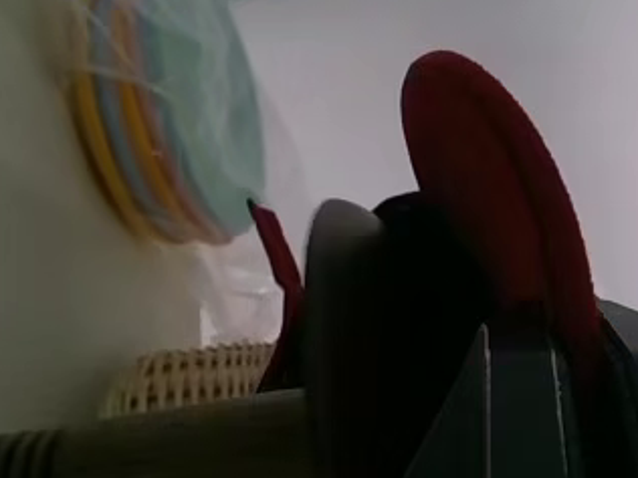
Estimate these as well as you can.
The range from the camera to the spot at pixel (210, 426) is 124 mm.
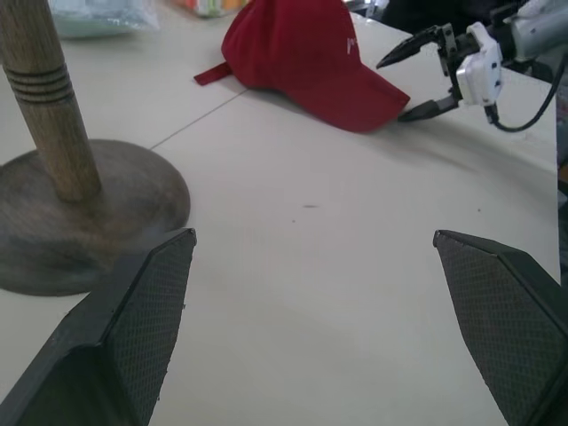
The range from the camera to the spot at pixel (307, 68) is 420 mm.
